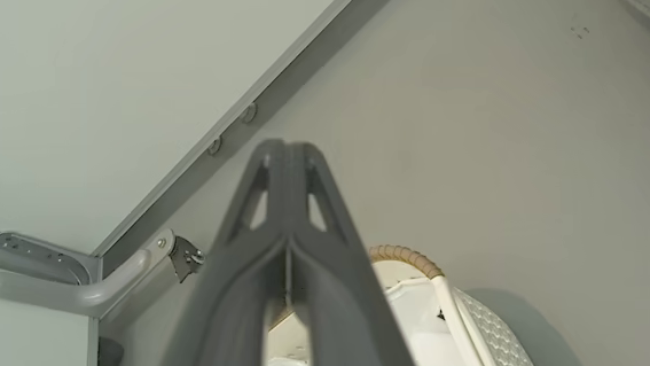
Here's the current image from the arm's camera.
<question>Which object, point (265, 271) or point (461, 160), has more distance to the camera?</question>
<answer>point (461, 160)</answer>
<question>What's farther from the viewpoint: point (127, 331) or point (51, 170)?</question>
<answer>point (127, 331)</answer>
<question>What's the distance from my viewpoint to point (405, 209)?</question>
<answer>0.649 m</answer>
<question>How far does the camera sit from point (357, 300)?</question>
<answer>0.074 m</answer>
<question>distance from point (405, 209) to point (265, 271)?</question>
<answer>0.577 m</answer>
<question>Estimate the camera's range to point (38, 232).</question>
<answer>0.914 m</answer>
